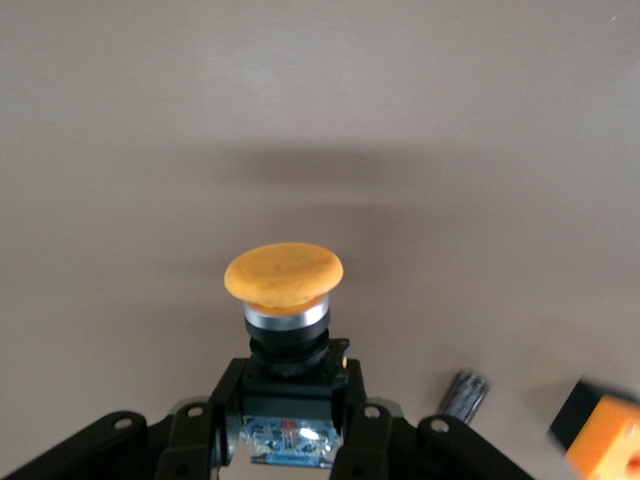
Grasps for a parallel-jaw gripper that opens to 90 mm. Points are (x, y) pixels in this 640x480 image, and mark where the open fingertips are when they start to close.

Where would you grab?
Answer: [[441, 374], [478, 412]]

